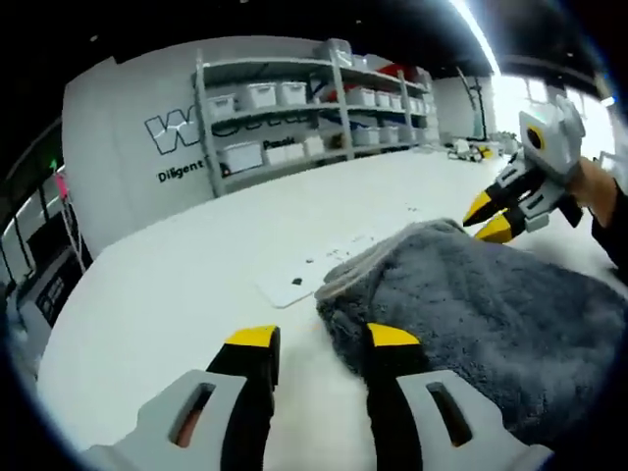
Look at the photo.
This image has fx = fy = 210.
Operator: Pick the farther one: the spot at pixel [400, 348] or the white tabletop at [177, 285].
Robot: The white tabletop at [177, 285] is more distant.
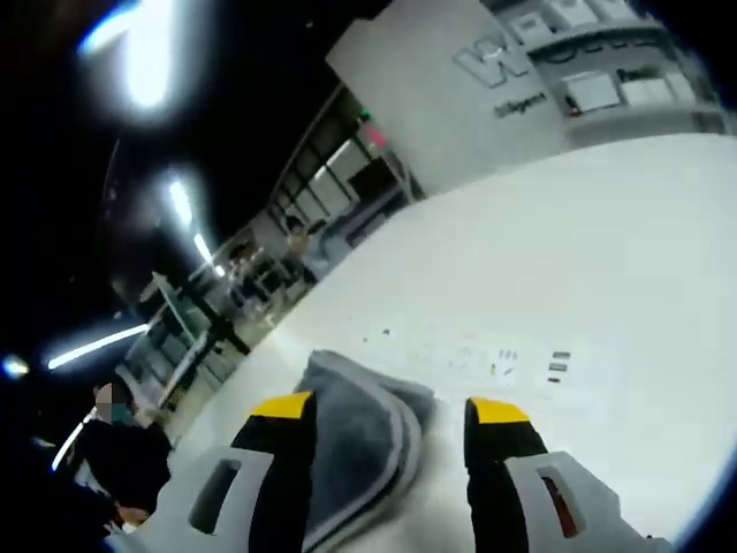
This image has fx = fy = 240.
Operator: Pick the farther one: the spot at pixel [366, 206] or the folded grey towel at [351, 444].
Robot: The spot at pixel [366, 206] is more distant.
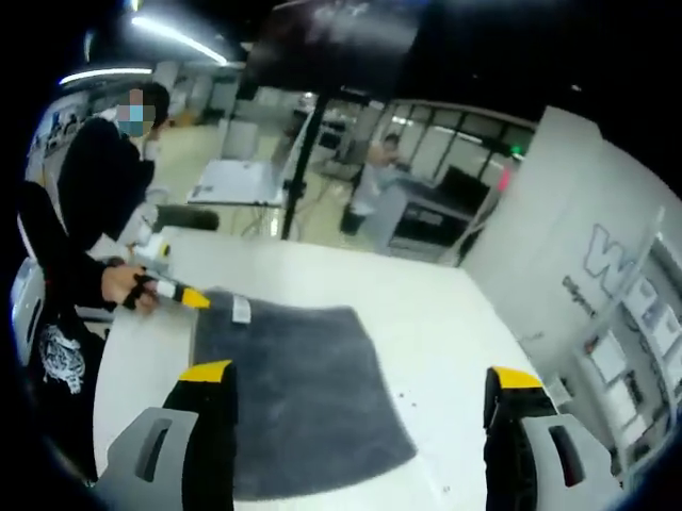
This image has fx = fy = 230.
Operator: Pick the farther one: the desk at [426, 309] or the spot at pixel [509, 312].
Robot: The spot at pixel [509, 312] is more distant.
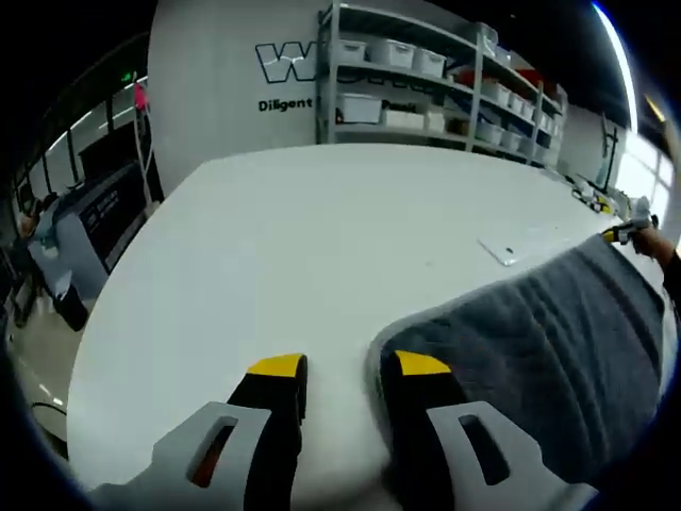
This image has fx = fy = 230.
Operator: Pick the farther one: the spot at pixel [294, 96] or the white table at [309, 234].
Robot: The spot at pixel [294, 96] is more distant.
